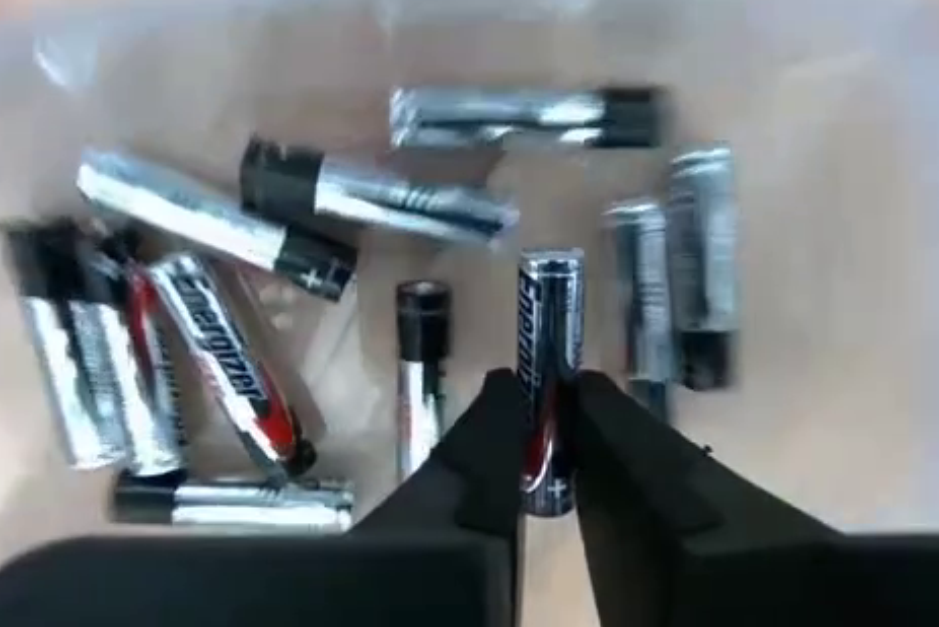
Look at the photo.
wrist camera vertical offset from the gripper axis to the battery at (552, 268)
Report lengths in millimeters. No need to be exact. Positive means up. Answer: 24
